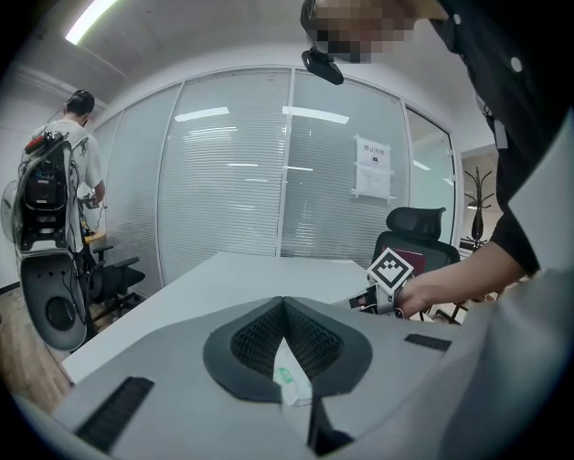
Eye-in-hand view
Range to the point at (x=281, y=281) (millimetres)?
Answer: Depth: 645 mm.
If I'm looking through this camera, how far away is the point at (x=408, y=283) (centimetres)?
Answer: 19.6 cm.
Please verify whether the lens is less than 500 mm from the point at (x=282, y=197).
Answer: No.
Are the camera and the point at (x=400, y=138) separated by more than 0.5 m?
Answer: Yes.
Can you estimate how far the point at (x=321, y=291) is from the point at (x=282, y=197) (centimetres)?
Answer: approx 64.7 cm
